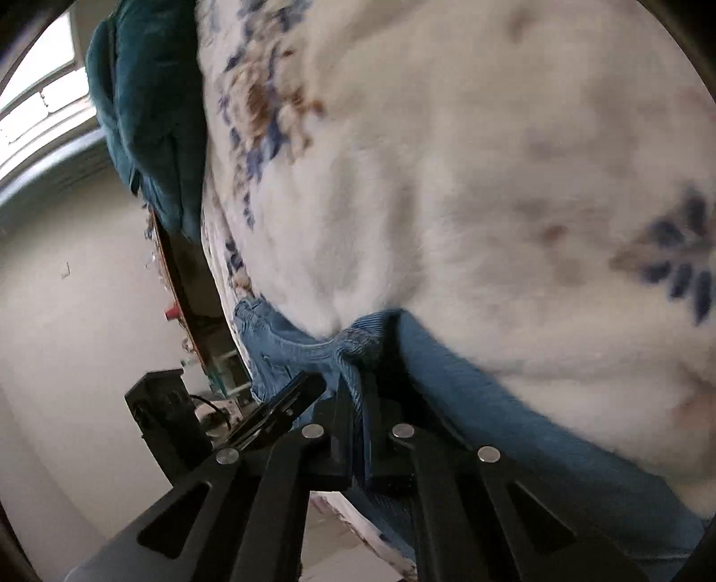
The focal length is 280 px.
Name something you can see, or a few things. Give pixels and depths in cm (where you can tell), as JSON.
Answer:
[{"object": "window", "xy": [40, 103]}, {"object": "pants", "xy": [358, 345], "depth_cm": 13.6}, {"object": "pale wall", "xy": [66, 314]}]

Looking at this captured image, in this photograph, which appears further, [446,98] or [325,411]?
[325,411]

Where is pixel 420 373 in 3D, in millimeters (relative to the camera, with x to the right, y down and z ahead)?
(31, 35, 128)

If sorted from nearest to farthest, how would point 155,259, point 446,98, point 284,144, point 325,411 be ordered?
point 446,98, point 325,411, point 284,144, point 155,259

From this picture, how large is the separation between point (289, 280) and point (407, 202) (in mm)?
156

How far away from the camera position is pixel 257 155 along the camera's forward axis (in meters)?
0.212

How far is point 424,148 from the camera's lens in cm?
9.2

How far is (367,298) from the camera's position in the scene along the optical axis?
6.11 inches

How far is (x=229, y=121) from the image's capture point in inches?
9.56

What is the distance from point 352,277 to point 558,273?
11.2 centimetres

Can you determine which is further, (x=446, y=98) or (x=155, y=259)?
(x=155, y=259)

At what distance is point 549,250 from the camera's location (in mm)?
70

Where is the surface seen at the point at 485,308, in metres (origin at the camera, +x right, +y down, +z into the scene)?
(0.050, 0.003, 0.097)

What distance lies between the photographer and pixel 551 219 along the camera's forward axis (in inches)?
2.58

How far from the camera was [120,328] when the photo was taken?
1.285 meters

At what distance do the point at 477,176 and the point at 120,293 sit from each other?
1.958 metres

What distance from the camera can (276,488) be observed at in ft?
0.191

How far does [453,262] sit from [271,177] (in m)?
0.172
